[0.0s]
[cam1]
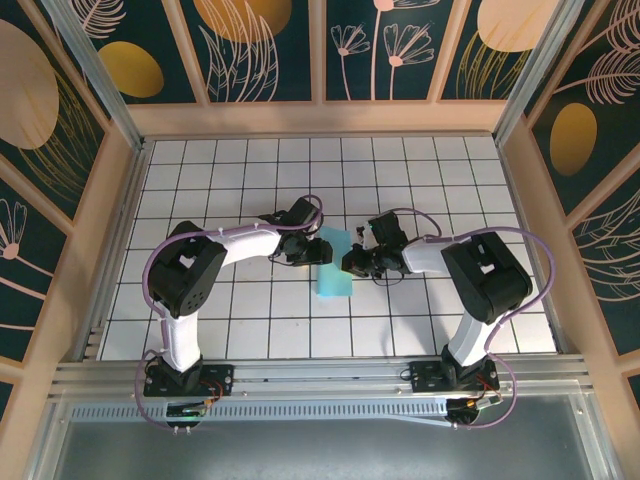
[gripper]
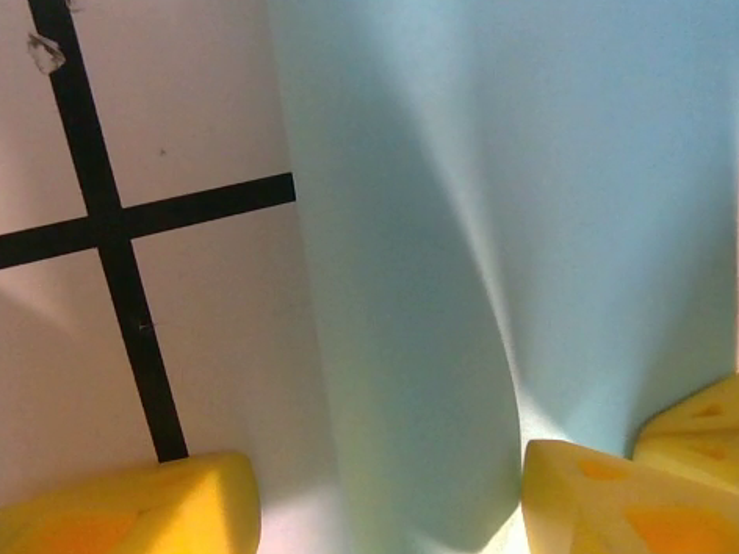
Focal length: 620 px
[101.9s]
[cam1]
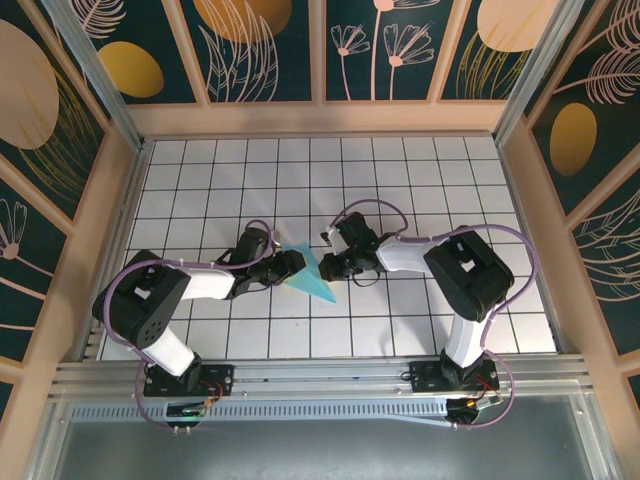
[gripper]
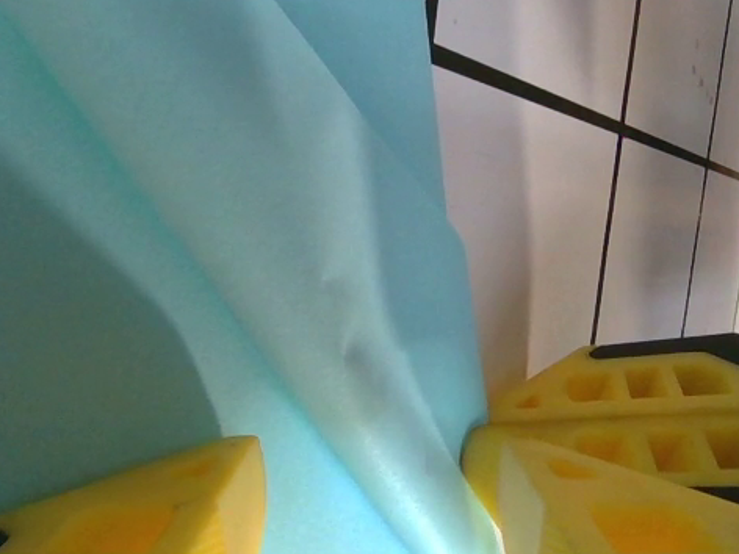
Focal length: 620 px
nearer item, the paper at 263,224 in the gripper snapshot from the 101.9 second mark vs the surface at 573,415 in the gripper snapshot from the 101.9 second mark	the paper at 263,224 in the gripper snapshot from the 101.9 second mark
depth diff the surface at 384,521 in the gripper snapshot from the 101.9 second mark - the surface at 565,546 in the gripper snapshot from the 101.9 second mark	62mm
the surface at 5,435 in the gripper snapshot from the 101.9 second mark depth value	72mm
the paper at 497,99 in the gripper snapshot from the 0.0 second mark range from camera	91mm
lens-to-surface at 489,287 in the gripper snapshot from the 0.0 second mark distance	100mm
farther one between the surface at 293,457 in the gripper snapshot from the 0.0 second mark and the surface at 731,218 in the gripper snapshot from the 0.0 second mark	the surface at 731,218 in the gripper snapshot from the 0.0 second mark
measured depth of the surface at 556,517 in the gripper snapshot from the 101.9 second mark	69mm
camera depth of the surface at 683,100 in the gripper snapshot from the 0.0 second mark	106mm
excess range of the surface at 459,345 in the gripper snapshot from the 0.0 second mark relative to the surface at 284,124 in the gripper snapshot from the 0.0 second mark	21mm
